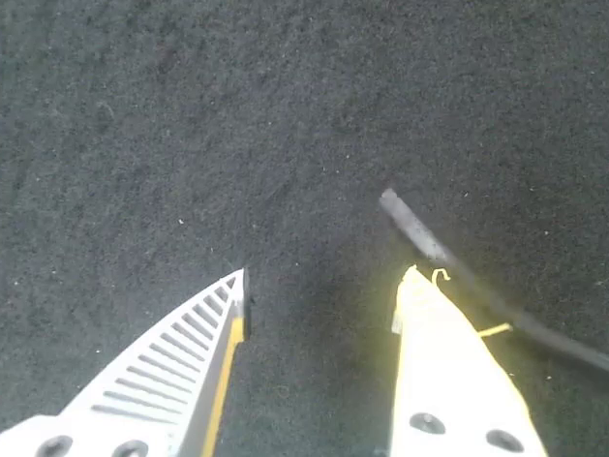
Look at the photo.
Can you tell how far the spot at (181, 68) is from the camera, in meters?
It's 0.170 meters away.
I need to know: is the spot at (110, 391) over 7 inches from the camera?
No
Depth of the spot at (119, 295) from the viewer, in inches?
Depth: 6.4 inches.
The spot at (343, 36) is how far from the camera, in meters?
About 0.176 meters from the camera.
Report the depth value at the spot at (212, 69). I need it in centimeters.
Around 17.1 centimeters.
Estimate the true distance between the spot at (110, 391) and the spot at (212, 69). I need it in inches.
Just about 5.0 inches.
